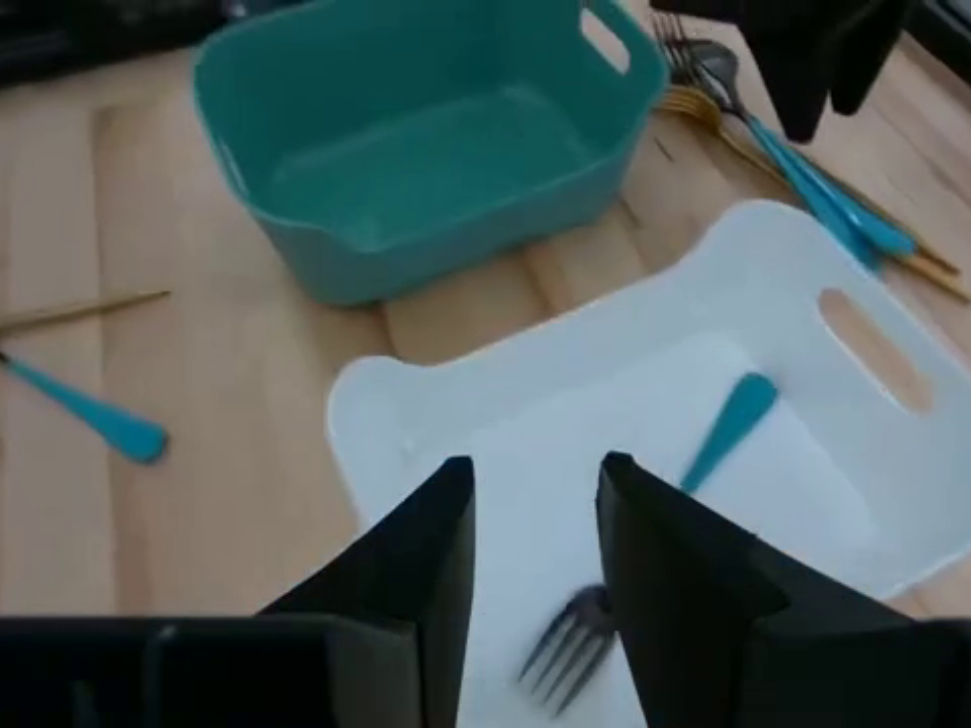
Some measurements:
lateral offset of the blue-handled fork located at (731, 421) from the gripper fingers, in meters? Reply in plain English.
Seen from the wrist camera, the blue-handled fork located at (731, 421) is offset from the fingertips by 0.098 m to the right.
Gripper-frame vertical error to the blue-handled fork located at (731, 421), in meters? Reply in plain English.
For the arm to point straight at the blue-handled fork located at (731, 421), its up/down shift in gripper coordinates is 0.067 m down.
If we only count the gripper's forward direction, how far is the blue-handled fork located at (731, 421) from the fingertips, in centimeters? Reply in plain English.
The gripper's remaining advance to be level with the blue-handled fork located at (731, 421) is 16.4 cm.
